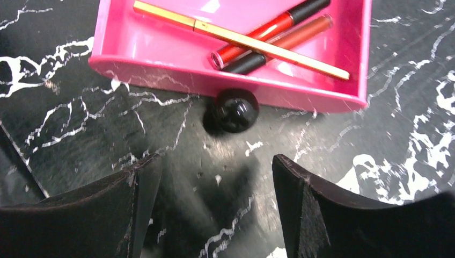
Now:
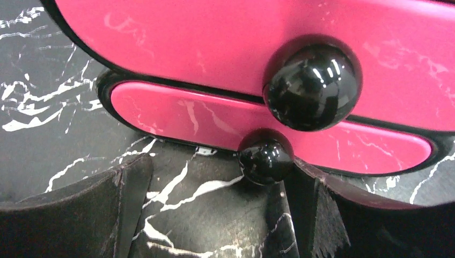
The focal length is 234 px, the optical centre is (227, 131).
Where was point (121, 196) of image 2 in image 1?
on the gripper
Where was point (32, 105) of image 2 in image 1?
out of view
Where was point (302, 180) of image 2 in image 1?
on the gripper
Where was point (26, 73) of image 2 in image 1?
out of view
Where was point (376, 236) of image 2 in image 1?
on the gripper
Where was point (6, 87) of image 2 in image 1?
out of view
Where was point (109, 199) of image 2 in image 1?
on the gripper
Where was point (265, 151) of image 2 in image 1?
moved
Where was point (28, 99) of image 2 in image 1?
out of view
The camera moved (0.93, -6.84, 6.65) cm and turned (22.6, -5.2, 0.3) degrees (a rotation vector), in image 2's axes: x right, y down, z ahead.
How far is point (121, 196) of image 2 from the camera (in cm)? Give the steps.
Match in image 1: it moves with the camera, so can't triangulate
Estimated depth: about 10.7 cm
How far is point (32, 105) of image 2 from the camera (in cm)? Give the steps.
Match in image 1: out of view, so can't triangulate
Estimated depth: about 16.6 cm
